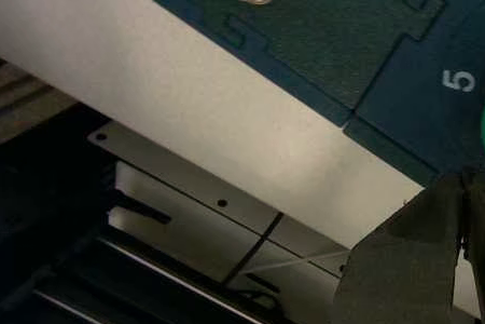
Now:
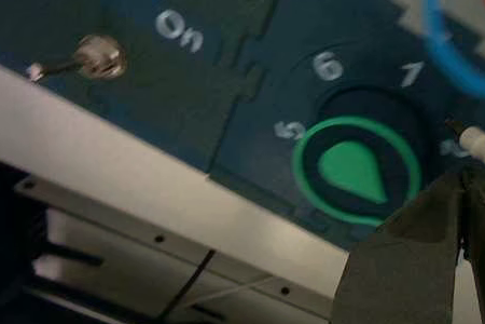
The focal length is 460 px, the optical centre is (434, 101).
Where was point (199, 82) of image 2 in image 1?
[360, 16]
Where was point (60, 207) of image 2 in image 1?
[129, 162]
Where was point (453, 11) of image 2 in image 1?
out of view
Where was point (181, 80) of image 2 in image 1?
[338, 12]
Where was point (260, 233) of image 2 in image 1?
[344, 205]
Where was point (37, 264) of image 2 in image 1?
[111, 215]
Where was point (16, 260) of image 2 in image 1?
[93, 210]
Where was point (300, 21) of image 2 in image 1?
out of view
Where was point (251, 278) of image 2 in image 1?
[312, 252]
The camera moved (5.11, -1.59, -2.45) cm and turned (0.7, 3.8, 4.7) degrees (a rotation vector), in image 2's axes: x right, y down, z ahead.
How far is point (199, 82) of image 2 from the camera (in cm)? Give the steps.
Match in image 1: (360, 16)
Lens distortion: small
Without the rotation = (360, 16) rotated by (-0.7, -3.8, -4.7) degrees = (322, 28)
Disparity in x = 322 - 199 = 123 px
Pixels from centre = 322 - 434 = -112 px
Depth = (focal length × move right - pixels from centre × move ahead) / disparity = (460 × 5.11 - (-112) × (-2.45)) / 123 = (2350.6 - 274.4) / 123 = 2076.2 / 123 = 16.9 cm
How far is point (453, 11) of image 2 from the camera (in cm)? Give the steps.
Match in image 1: out of view, so can't triangulate
Depth ≈ 14.0 cm
